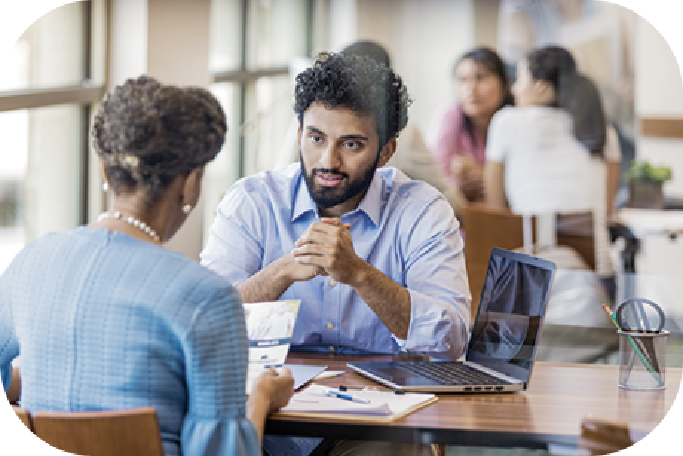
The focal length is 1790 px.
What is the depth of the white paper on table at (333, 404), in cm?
311.9
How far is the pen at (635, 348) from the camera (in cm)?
327.9
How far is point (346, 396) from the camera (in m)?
3.16
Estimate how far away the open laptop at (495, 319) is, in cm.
333.0
